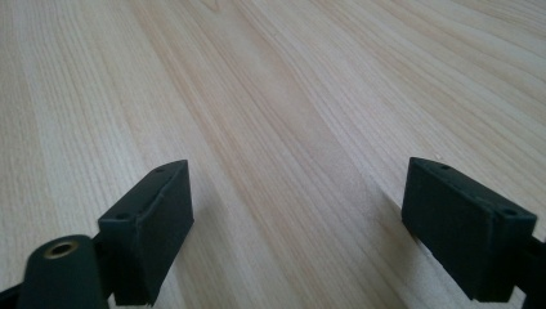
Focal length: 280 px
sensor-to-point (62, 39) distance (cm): 15
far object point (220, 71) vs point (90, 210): point (220, 71)
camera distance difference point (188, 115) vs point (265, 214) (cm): 2
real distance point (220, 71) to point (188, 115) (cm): 3
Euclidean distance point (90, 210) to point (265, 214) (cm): 7
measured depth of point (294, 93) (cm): 13
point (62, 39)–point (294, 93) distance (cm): 13
